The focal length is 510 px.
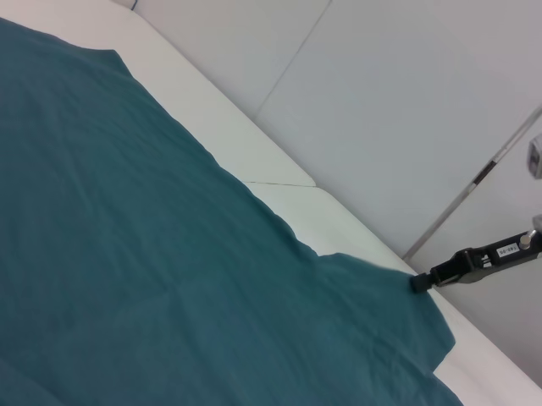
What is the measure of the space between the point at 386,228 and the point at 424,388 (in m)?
0.368

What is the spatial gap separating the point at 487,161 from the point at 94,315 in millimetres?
609

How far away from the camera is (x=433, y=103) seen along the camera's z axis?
30.34 inches

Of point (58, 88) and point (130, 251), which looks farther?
point (58, 88)

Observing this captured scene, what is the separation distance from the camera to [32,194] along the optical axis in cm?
38.1

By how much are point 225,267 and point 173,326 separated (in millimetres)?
111

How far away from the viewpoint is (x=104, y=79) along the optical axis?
644 millimetres

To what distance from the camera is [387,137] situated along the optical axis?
31.93 inches

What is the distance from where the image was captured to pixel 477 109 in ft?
2.427

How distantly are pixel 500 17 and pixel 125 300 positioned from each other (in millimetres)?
641

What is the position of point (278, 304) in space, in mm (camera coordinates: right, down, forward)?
(11, 89, 460)

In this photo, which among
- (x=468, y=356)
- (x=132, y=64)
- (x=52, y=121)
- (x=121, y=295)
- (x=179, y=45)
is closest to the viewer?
(x=121, y=295)

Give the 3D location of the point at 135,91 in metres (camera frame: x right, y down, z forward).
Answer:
(-0.168, -0.149, 0.675)

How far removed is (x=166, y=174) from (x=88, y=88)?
0.153m

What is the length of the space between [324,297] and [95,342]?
0.268 metres

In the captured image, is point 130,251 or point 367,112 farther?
point 367,112

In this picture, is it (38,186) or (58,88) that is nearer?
(38,186)

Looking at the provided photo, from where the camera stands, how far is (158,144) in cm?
59.1

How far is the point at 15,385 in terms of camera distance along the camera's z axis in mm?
251

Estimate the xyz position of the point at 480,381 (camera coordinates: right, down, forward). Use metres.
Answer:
(0.248, 0.203, 0.601)

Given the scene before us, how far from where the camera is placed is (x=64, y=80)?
1.885 feet

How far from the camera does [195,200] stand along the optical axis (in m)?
0.532

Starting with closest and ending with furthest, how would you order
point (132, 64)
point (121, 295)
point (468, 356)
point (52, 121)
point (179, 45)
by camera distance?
point (121, 295) < point (52, 121) < point (468, 356) < point (132, 64) < point (179, 45)
